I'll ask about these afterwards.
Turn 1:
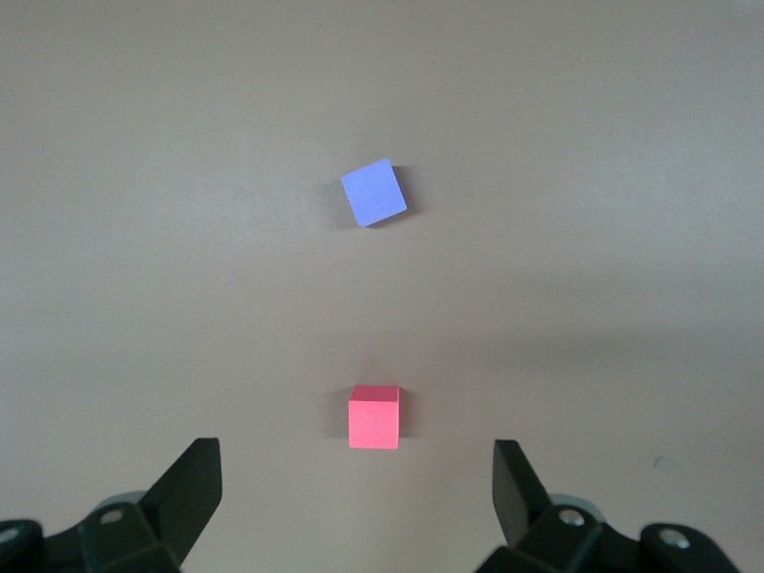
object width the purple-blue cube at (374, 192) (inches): 2.6
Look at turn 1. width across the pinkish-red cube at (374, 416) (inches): 2.4
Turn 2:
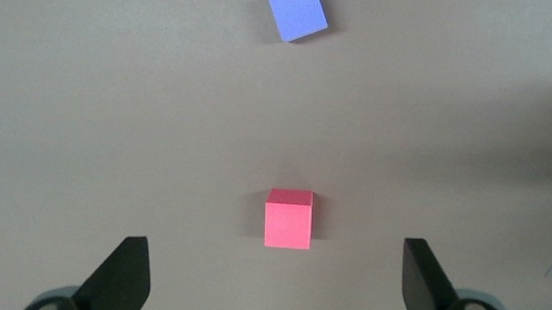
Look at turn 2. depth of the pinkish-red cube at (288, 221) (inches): 22.6
